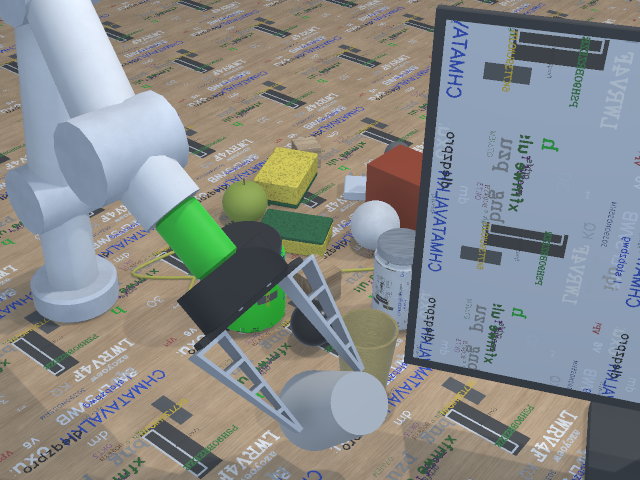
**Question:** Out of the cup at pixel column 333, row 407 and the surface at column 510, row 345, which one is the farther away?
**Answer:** the surface at column 510, row 345

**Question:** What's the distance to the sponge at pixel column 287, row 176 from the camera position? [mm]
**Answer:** 1287 mm

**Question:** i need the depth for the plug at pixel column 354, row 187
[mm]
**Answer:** 1310 mm

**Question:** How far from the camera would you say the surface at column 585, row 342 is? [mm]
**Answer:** 837 mm

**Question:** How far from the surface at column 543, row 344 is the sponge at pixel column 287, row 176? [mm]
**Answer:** 543 mm

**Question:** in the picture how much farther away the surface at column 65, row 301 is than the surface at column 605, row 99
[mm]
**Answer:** 351 mm

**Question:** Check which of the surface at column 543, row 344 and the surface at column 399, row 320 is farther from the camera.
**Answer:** the surface at column 399, row 320

